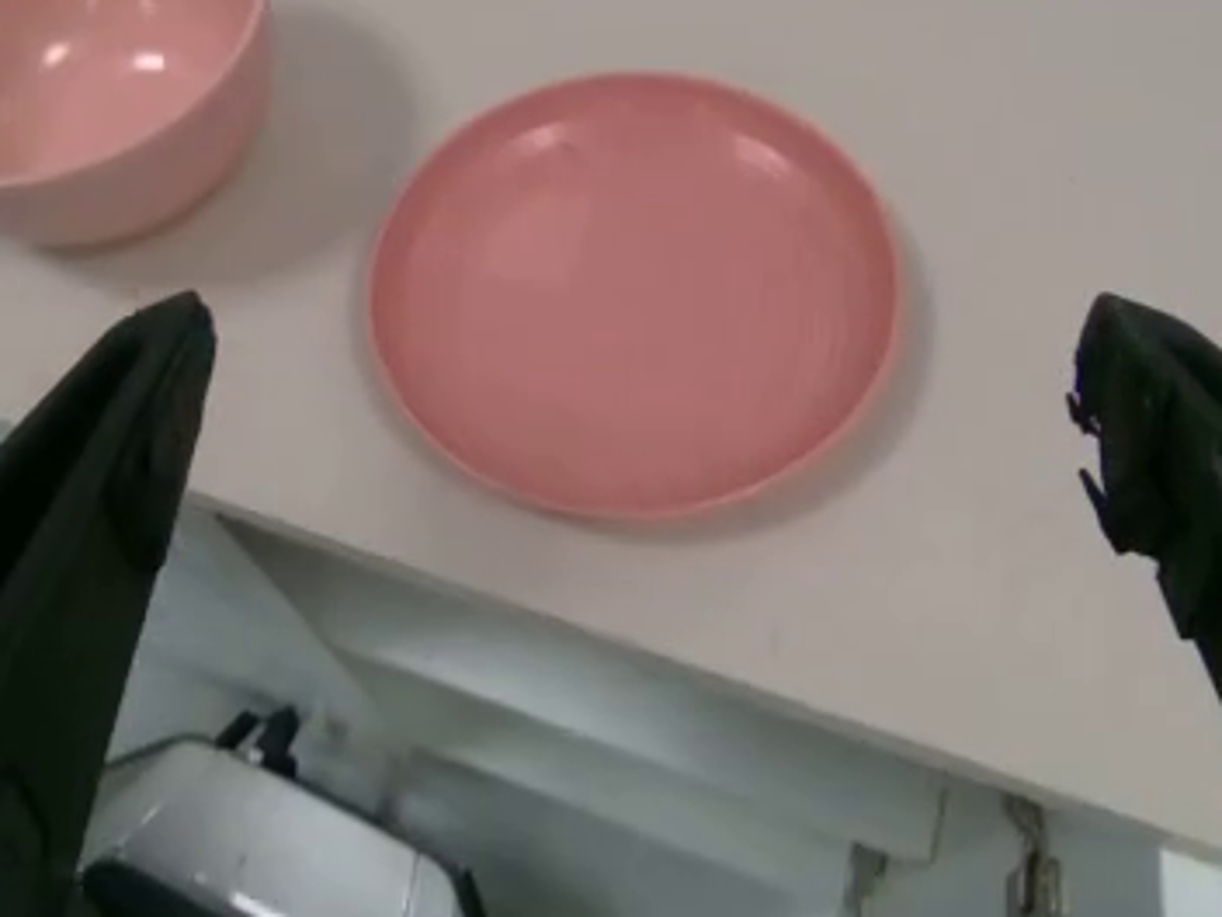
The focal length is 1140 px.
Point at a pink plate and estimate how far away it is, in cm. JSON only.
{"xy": [633, 293], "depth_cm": 37.1}
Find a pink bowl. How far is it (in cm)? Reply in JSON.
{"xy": [53, 64], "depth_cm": 42.5}
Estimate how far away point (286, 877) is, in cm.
99.7
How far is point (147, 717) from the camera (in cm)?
108.1
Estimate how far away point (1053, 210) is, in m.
0.379
